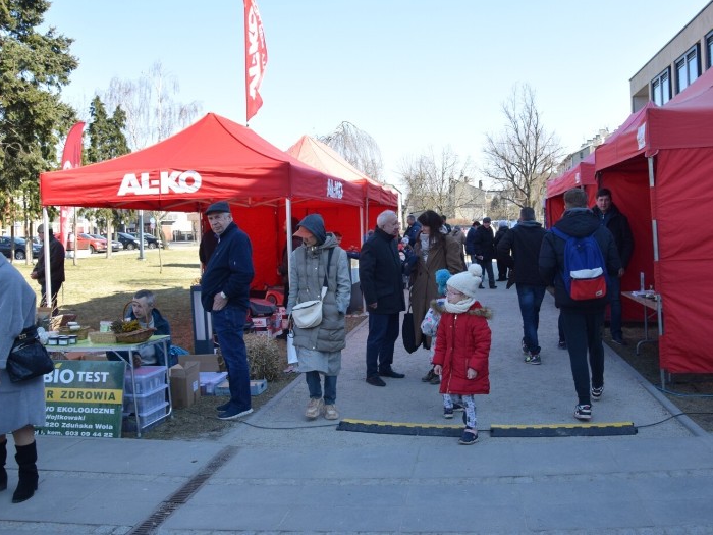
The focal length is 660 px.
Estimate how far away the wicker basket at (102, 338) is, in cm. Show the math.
Endpoints: (88, 337), (116, 338)
Real span: about 24.6 cm
Apparent span = sqrt((116 - 88)^2 + (338 - 337)^2) = 28 px
Depth = focal length * real span / apparent span = 660 * 24.6 / 28 = 579.9 cm
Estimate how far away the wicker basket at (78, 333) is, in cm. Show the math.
Endpoints: (59, 330), (88, 334)
Real span: about 25.8 cm
Apparent span = sqrt((88 - 59)^2 + (334 - 330)^2) = 29 px
Depth = focal length * real span / apparent span = 660 * 25.8 / 29 = 587.2 cm
